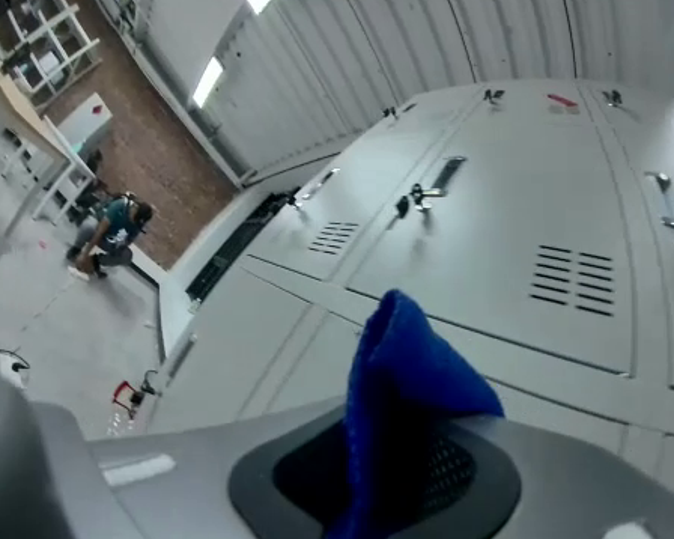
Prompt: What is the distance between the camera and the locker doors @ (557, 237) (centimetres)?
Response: approx. 14.7 cm

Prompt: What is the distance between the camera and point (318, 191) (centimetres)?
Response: approx. 48.0 cm

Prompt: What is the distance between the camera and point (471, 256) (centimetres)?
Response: approx. 18.7 cm

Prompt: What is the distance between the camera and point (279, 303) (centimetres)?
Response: approx. 29.7 cm

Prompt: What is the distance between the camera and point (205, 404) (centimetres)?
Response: approx. 25.5 cm

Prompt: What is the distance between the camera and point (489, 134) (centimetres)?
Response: approx. 31.1 cm

